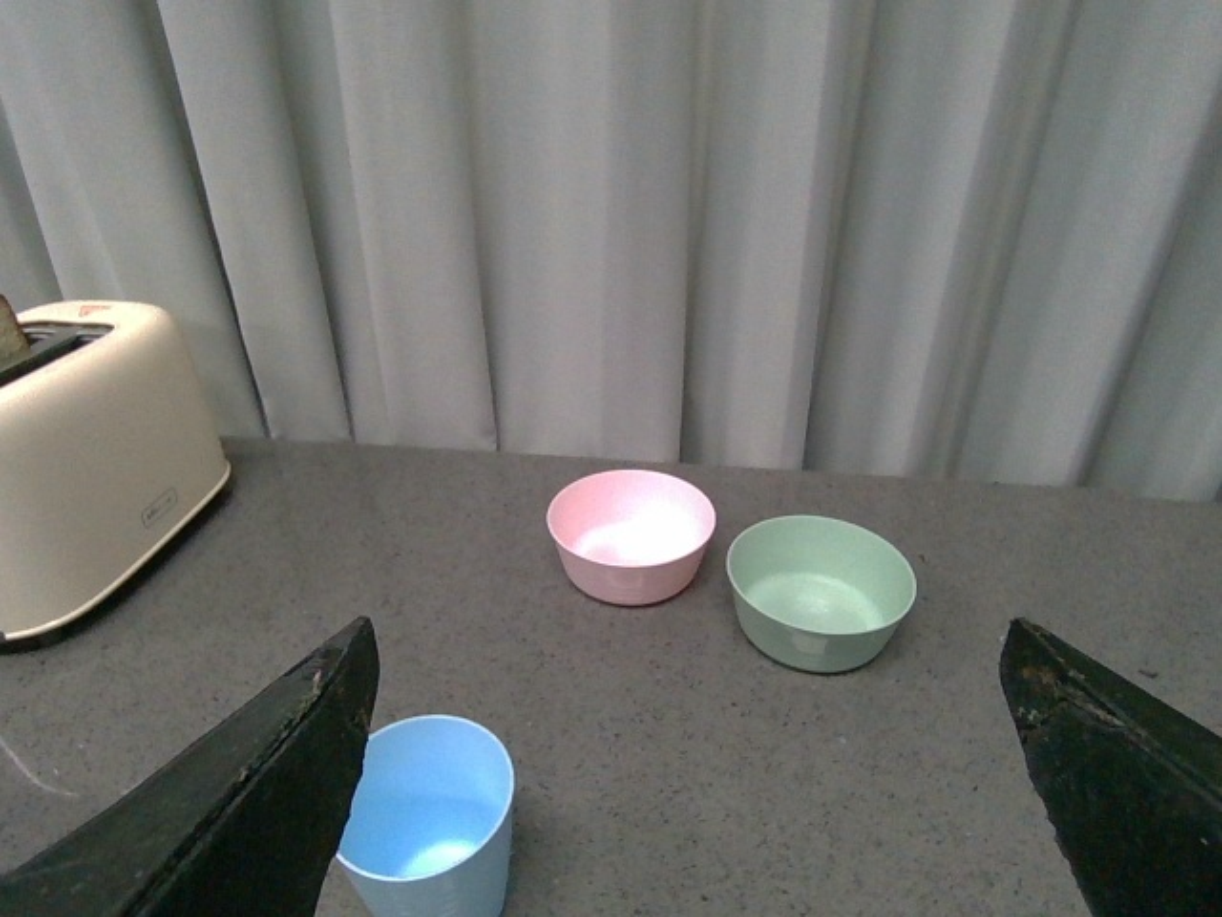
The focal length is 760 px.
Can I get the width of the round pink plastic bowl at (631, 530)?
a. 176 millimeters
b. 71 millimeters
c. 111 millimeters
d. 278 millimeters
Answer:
c
